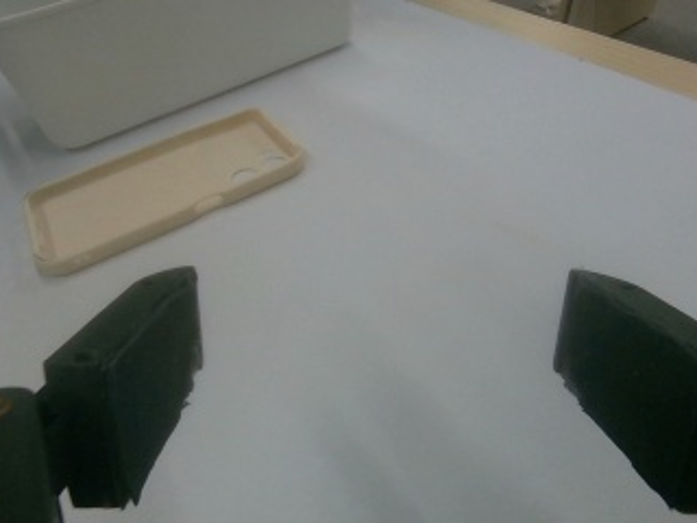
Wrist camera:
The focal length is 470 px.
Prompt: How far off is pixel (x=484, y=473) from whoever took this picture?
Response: Maybe 0.174 meters.

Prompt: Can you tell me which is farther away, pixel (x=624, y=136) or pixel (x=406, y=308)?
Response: Pixel (x=624, y=136) is more distant.

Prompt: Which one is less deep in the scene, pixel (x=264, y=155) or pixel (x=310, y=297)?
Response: pixel (x=310, y=297)

